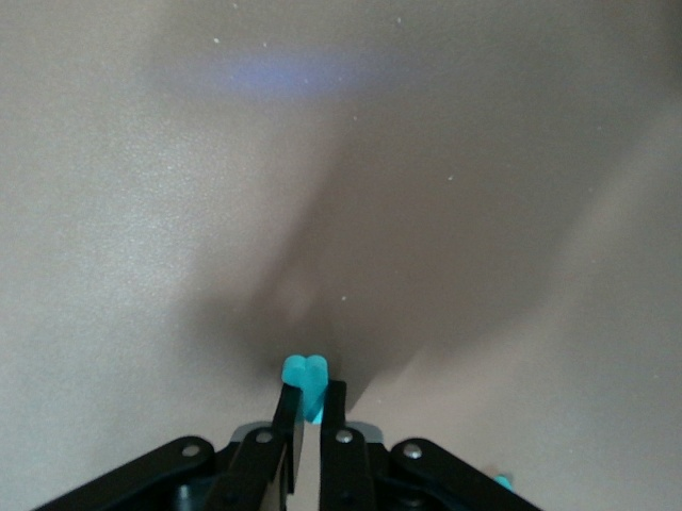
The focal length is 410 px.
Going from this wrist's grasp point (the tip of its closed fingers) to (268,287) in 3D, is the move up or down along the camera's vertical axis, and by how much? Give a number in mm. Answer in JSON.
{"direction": "up", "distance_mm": 49}

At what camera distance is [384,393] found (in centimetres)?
16.1

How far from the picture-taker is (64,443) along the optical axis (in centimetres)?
15.4

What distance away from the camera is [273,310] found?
0.145m

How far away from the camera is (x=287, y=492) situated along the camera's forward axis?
129 millimetres

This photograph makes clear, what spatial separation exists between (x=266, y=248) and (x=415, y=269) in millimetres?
52

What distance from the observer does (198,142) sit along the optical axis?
0.411 feet

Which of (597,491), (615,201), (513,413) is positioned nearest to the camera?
(615,201)

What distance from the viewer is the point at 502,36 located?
12.5 cm

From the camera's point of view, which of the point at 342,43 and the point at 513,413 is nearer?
the point at 342,43

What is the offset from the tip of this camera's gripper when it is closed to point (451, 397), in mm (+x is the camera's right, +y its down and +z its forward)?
(54, -3, 2)

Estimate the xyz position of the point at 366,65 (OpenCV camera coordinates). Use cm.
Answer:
(0.7, -5.8, 12.3)

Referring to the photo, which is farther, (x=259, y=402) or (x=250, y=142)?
(x=259, y=402)

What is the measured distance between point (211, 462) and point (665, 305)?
17.6 cm

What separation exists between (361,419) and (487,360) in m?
0.055

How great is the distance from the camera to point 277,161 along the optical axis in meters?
0.130

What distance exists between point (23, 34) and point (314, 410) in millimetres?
144

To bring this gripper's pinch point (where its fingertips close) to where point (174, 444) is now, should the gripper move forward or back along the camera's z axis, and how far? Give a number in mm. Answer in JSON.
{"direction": "back", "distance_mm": 53}

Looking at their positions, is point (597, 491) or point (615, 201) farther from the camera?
point (597, 491)

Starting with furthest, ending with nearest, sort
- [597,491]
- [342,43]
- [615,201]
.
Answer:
1. [597,491]
2. [615,201]
3. [342,43]

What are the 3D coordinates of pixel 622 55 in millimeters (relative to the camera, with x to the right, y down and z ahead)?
(89, -64, 130)

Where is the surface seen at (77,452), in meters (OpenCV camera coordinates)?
(-0.102, 0.075, 0.156)

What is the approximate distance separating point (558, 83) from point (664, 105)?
0.039 m

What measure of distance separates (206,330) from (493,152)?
0.116 meters

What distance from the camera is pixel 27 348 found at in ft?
0.462

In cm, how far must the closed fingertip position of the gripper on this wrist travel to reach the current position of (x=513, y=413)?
8.2

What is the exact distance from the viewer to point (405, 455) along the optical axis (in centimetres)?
10.8
